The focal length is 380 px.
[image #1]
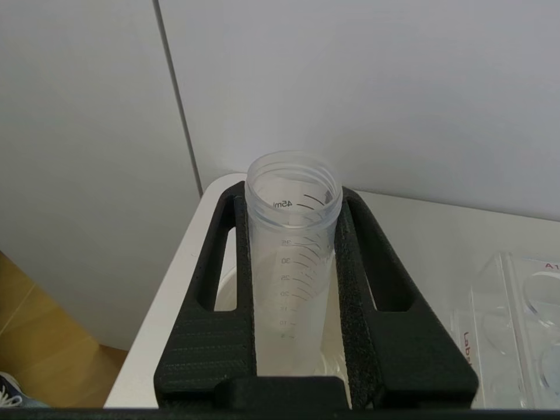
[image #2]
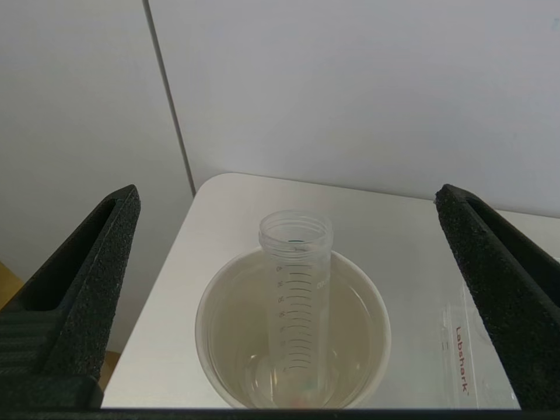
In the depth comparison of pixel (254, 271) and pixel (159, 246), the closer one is pixel (254, 271).
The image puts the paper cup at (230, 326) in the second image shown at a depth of 184 millimeters.
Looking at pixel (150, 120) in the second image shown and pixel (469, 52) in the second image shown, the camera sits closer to pixel (469, 52) in the second image shown.
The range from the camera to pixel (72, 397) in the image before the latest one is 1022 millimeters.
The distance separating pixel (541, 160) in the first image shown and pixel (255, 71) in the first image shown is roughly 215 millimeters.
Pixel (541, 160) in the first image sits 281 millimeters from the camera.
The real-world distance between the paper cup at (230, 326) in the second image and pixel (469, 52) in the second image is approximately 212 millimeters.
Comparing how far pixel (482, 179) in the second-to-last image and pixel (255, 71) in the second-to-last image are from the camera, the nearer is pixel (255, 71) in the second-to-last image.
